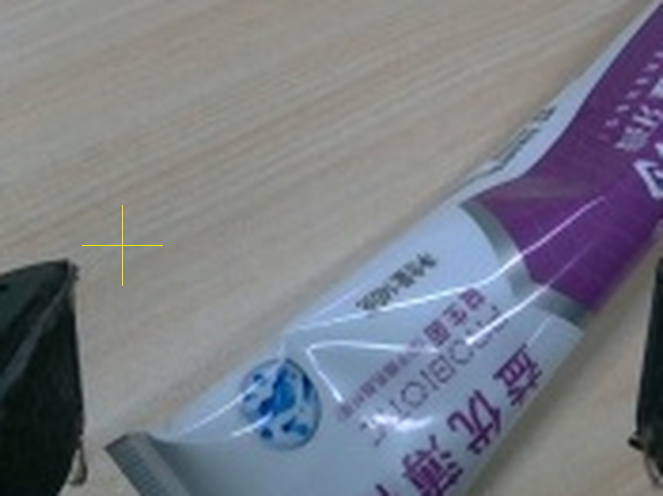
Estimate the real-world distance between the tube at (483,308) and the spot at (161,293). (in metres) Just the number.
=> 0.058
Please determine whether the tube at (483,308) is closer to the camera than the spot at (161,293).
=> Yes
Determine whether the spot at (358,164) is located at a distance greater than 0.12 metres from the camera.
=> Yes
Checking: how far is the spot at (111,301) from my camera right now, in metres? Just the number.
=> 0.146
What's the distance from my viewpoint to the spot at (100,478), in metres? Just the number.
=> 0.128
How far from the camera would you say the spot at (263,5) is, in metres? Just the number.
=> 0.197
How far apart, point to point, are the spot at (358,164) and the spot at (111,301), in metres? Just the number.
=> 0.058
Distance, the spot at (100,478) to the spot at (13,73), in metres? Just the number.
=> 0.092
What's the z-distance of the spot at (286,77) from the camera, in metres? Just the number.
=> 0.184
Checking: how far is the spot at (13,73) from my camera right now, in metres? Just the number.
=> 0.173
